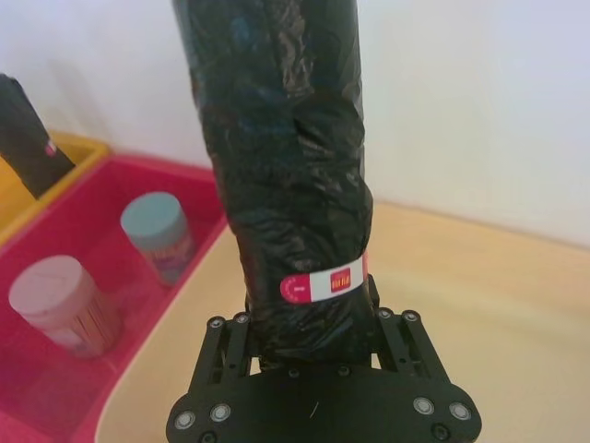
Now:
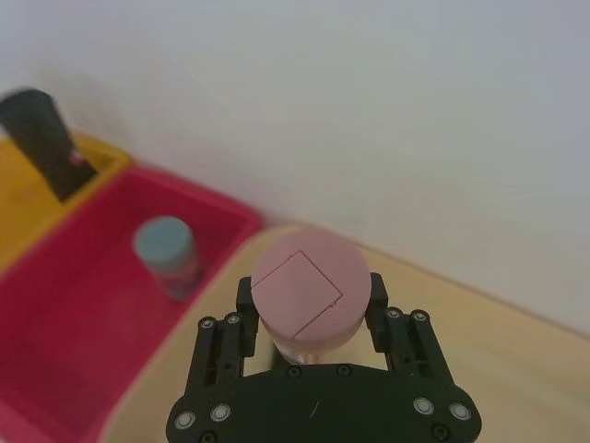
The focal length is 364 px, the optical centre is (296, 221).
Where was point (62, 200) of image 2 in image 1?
[37, 197]
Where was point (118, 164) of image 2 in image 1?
[97, 155]
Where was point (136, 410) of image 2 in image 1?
[138, 392]
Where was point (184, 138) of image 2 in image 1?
[165, 112]
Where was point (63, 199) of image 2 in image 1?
[38, 196]
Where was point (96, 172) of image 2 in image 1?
[73, 165]
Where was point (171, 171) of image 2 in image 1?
[154, 155]
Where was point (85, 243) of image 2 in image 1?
[67, 237]
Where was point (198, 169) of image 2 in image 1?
[183, 146]
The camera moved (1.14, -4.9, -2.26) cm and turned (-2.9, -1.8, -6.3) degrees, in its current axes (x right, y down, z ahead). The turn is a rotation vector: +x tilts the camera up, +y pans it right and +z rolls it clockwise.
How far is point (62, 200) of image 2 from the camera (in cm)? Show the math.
Same point in image 1: (37, 197)
Lens distortion: small
With the camera's turn undone = (37, 197) rotated by (2.9, 1.8, 6.3) degrees = (57, 152)
Disparity in y = 152 - 200 = -48 px
Pixels from centre = 152 - 221 = -69 px
Depth = (focal length · move down - pixels from centre · move ahead) / disparity = (364 · (-4.9) - (-69) · (-2.26)) / (-48) = (-1783.6 - 155.94) / (-48) = -1939.54 / (-48) = 40.4 cm
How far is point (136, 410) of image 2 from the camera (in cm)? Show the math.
Same point in image 1: (138, 392)
Lens distortion: small
With the camera's turn undone = (138, 392) rotated by (2.9, 1.8, 6.3) degrees = (138, 351)
Disparity in y = 351 - 410 = -59 px
Pixels from centre = 351 - 221 = 130 px
Depth = (focal length · move down - pixels from centre · move ahead) / disparity = (364 · (-4.9) - 130 · (-2.26)) / (-59) = (-1783.6 - (-293.8)) / (-59) = -1489.8 / (-59) = 25.3 cm
